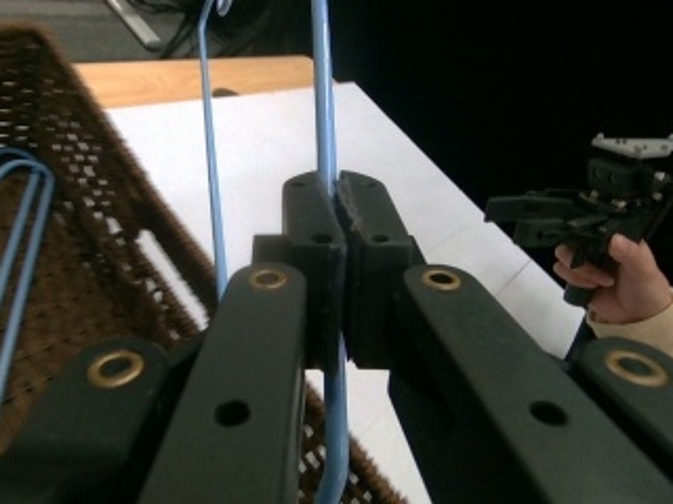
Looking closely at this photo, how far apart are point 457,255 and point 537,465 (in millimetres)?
563

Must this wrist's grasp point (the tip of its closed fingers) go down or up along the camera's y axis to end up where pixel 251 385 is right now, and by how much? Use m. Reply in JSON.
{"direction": "down", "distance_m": 0.021}

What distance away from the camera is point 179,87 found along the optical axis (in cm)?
55.5

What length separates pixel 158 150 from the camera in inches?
17.33

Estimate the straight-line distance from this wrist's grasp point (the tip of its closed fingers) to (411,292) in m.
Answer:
0.036

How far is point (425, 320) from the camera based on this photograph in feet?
0.236

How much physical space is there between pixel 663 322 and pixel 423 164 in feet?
1.185

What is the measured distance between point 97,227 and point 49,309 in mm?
64

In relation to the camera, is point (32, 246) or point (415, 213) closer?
point (32, 246)

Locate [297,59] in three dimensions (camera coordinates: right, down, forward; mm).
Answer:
(-66, -321, 758)

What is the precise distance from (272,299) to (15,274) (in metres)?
0.304

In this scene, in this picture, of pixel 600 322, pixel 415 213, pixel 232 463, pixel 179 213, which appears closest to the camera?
pixel 232 463

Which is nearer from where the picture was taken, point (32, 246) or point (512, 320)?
point (512, 320)

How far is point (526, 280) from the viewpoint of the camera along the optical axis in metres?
0.639

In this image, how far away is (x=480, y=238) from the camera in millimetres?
646

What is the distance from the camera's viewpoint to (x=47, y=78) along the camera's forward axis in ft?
0.975

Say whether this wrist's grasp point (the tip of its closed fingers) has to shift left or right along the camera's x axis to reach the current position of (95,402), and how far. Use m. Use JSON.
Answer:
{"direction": "left", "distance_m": 0.025}

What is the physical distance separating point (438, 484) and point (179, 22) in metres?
2.251

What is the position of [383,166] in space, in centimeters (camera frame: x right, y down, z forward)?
(6.4, -11.8, 63.9)

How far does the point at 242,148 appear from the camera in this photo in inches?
20.12

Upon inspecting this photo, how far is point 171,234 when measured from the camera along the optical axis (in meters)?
0.258

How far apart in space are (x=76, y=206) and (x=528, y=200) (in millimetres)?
399

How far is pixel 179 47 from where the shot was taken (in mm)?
1811

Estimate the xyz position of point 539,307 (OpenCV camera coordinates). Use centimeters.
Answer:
(26.1, 7.2, 61.3)

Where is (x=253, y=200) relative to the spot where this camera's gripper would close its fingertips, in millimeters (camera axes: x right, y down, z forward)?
(-82, -49, 359)

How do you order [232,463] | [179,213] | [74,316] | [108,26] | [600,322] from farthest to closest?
[108,26], [600,322], [179,213], [74,316], [232,463]

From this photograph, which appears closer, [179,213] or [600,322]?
[179,213]
